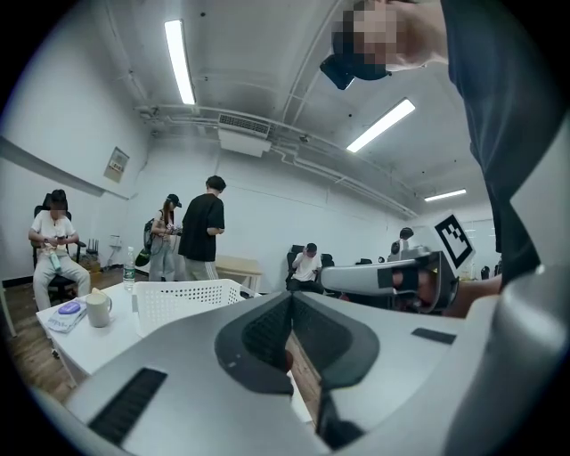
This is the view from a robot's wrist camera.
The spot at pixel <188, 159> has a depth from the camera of 234 cm.
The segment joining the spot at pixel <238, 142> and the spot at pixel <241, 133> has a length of 21 cm.
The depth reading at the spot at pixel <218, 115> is 204 cm.
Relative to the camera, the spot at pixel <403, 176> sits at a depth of 339 cm.
